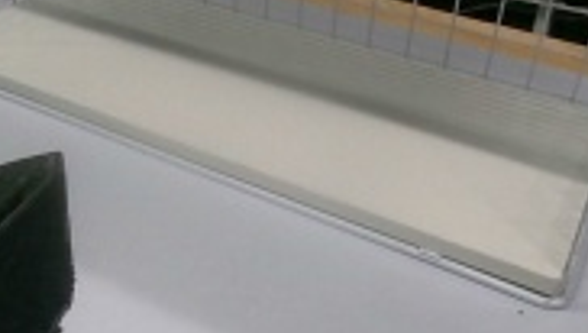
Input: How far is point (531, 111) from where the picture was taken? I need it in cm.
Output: 40.5
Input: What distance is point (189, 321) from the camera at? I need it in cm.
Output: 27.9
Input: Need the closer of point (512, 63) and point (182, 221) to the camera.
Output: point (182, 221)
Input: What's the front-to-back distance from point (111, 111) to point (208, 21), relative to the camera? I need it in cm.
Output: 9.9
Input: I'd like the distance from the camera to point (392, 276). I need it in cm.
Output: 30.8
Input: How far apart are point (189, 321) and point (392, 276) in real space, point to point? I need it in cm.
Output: 9.1
